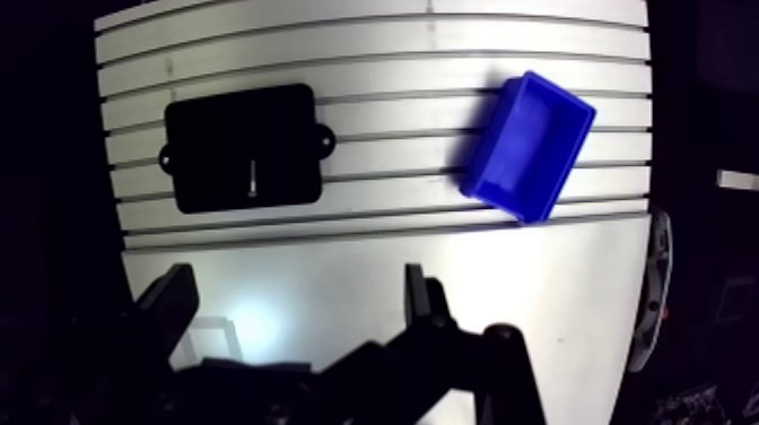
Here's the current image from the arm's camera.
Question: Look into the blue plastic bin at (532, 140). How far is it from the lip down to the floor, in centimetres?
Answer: 7.1cm

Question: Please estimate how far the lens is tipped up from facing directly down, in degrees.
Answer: 13°

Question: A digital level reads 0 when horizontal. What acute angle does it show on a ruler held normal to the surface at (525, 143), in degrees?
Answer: 88°

